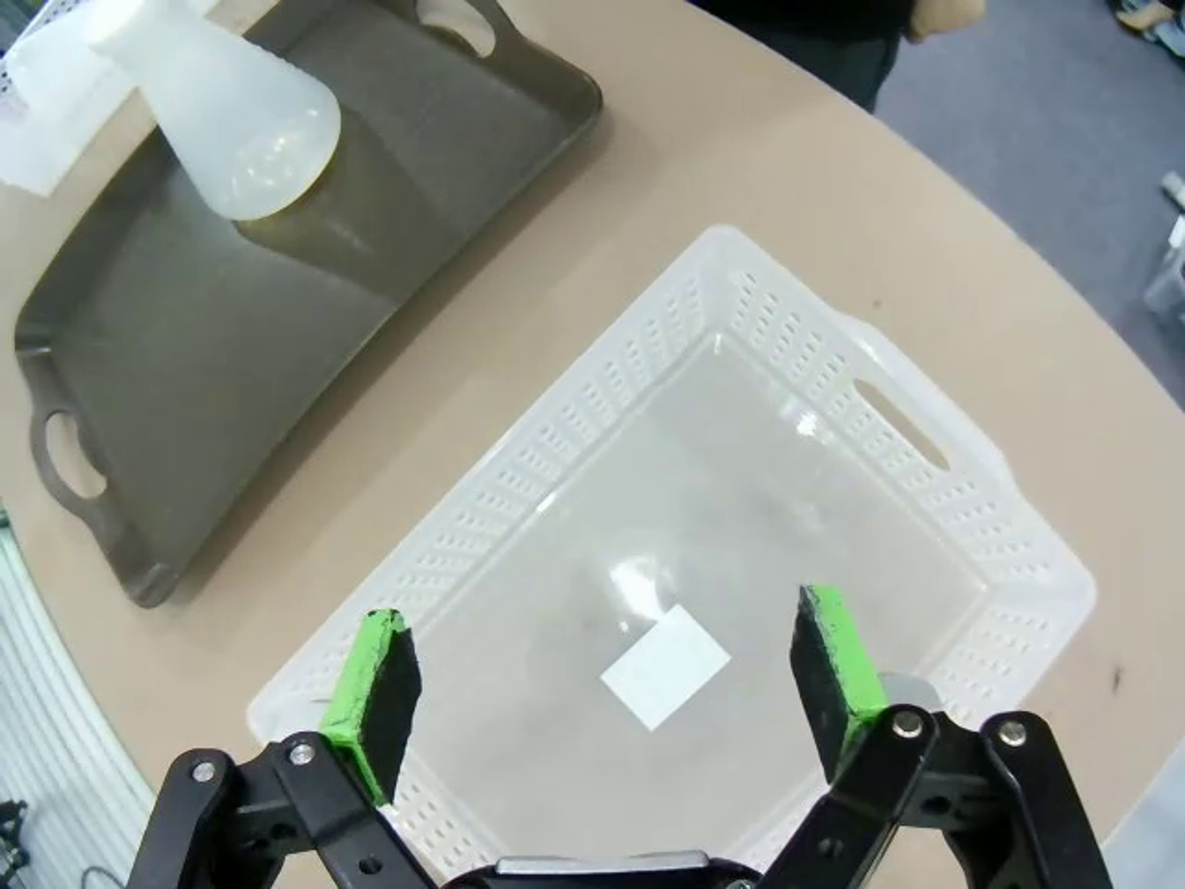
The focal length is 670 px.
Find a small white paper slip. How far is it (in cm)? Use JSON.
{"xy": [673, 662], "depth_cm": 30.0}
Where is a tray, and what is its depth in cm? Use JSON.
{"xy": [743, 445], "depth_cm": 30.8}
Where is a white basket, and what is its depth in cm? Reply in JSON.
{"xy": [726, 295], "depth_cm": 28.6}
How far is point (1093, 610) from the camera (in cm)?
27.1
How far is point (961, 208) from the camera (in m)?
0.308
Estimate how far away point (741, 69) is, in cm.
33.6
